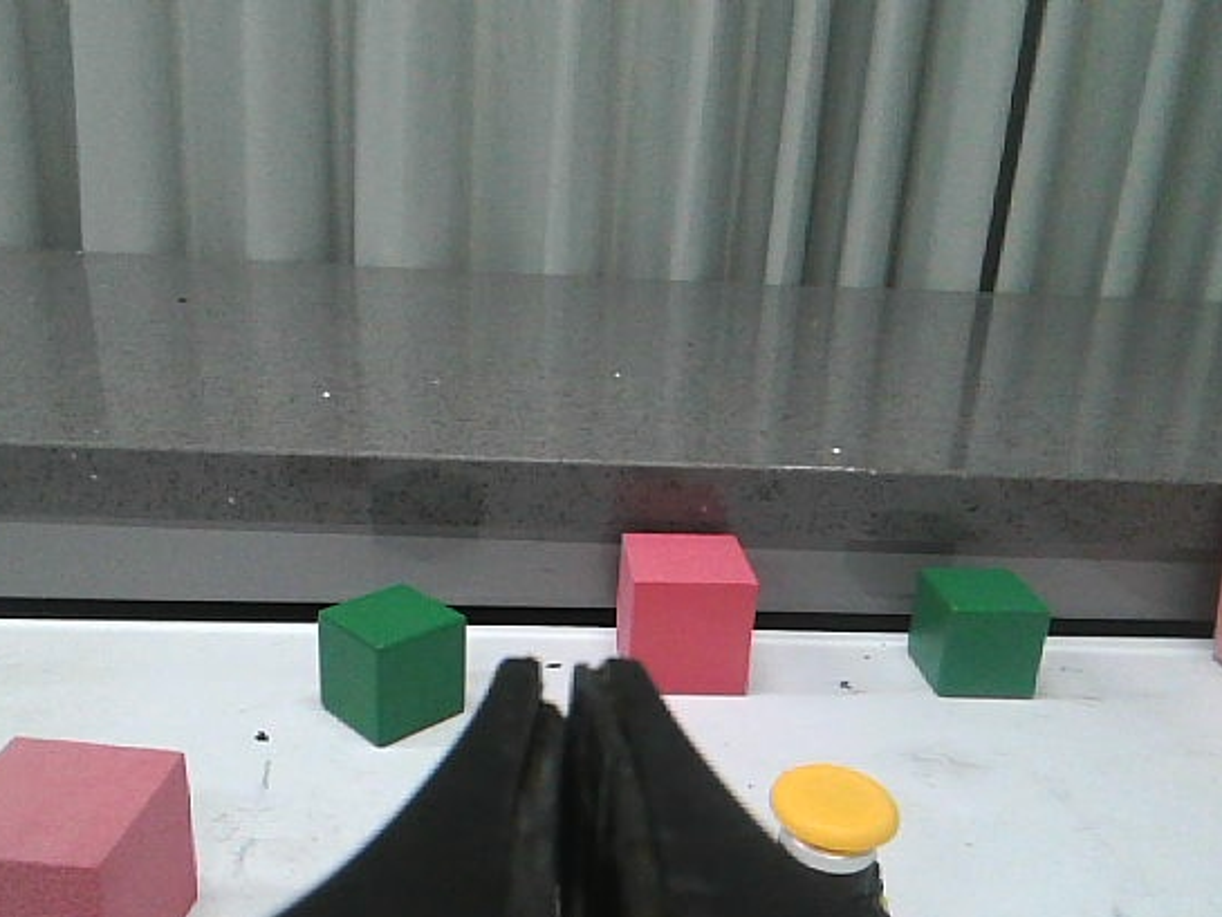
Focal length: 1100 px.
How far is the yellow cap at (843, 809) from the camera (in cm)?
32.8
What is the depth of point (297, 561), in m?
0.578
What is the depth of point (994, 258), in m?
1.206
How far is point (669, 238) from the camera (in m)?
1.160
